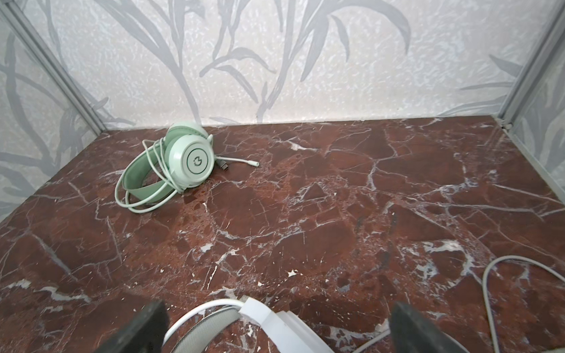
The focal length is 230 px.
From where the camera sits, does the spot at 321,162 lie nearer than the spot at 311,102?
Yes.
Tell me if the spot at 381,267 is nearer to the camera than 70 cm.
Yes.
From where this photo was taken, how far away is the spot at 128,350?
6.8 cm.
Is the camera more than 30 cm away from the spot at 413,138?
Yes.
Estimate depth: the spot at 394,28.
49.4 cm.
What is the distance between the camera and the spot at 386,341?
27.1 cm.
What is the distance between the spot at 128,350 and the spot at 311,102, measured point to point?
61.9 cm.
